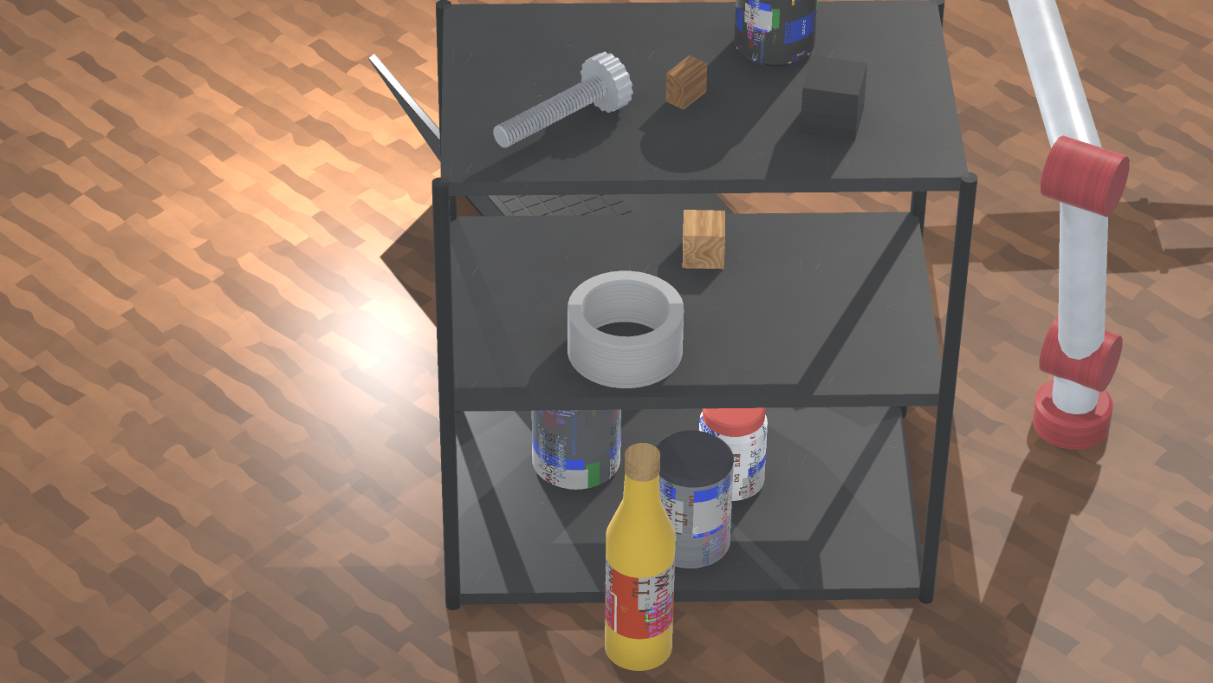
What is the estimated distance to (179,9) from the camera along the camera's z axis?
11.933 feet

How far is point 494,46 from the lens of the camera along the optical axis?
2.77 metres

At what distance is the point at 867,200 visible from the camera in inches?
133.36

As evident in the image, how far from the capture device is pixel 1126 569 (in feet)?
9.77

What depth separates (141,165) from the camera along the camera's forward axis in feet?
11.22

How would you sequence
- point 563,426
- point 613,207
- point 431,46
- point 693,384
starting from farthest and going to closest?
point 431,46 → point 613,207 → point 563,426 → point 693,384

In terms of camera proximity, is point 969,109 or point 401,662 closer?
point 401,662

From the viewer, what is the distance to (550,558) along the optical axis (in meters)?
2.96

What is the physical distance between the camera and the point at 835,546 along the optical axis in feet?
9.77

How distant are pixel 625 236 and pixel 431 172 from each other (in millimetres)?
520

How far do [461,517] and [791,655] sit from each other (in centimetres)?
33.8

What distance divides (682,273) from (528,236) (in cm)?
14.8

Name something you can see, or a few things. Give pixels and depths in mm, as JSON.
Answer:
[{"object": "can", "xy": [697, 495], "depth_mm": 2888}, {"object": "block", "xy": [703, 239], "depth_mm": 2889}]

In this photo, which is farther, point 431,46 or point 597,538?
point 431,46

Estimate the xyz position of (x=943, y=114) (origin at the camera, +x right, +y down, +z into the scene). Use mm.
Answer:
(279, -187, 2697)

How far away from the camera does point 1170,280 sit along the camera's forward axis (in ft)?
10.80

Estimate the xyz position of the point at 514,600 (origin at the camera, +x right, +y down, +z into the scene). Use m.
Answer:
(-0.083, 0.233, 2.934)

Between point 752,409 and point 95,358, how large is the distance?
26.35 inches
